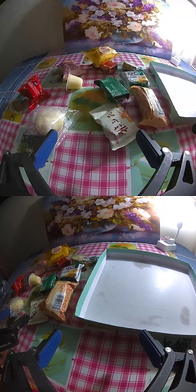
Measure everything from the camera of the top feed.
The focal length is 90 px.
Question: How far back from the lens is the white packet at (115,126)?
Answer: 5.7 inches.

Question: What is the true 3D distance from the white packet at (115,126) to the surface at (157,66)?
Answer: 11.7 inches.

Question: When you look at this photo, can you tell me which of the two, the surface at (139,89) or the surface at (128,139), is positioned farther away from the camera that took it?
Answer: The surface at (139,89).

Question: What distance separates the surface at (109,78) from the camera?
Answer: 8.8 inches.

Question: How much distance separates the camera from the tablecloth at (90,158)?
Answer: 5.0 inches.

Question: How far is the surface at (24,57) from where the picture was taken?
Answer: 20.6 inches.

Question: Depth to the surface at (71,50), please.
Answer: 16.6 inches.

